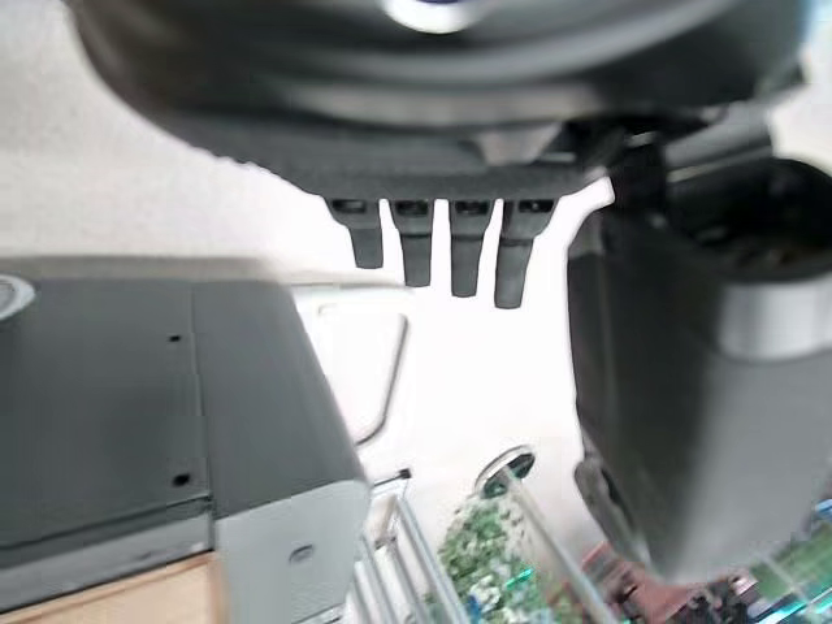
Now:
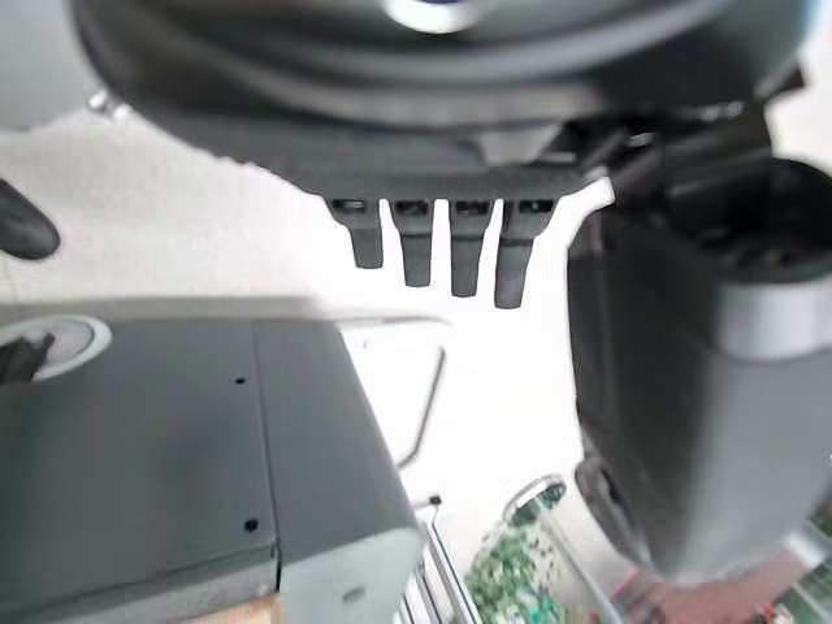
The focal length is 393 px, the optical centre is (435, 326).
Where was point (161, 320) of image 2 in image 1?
[91, 279]
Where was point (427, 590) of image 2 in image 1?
[400, 565]
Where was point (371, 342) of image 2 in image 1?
[326, 308]
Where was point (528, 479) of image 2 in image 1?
[499, 451]
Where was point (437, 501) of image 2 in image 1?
[407, 474]
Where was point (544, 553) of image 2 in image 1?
[515, 522]
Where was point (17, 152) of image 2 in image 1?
out of view
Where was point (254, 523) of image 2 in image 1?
[184, 477]
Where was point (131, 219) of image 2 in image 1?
[52, 166]
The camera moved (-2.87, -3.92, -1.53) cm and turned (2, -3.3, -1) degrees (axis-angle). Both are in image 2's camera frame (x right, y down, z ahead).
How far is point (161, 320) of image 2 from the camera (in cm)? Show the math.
Match in image 1: (91, 279)
Lens distortion: small
With the camera's turn undone = (91, 279) rotated by (-2, 3.3, 1) degrees = (131, 289)
Disparity in y = 289 - 320 = -31 px
Pixels from centre = 289 - 326 = -37 px
Depth = (focal length * move down - pixels from centre * move ahead) / disparity = (393 * (-3.92) - (-37) * (-1.53)) / (-31) = (-1540.56 - 56.61) / (-31) = -1597.17 / (-31) = 51.5 cm
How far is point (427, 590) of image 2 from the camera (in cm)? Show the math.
Match in image 1: (400, 565)
Lens distortion: small
With the camera's turn undone = (400, 565) rotated by (-2, 3.3, 1) degrees = (418, 583)
Disparity in x = 418 - 427 = -9 px, too small to triangulate
Depth ≈ 122.4 cm
